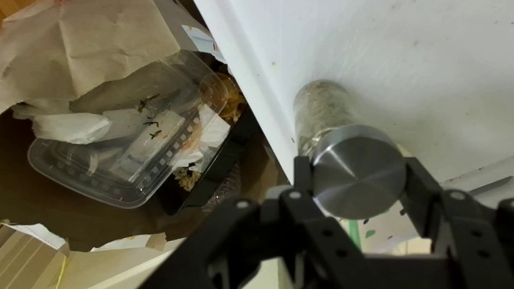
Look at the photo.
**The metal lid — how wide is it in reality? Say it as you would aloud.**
Forty millimetres.

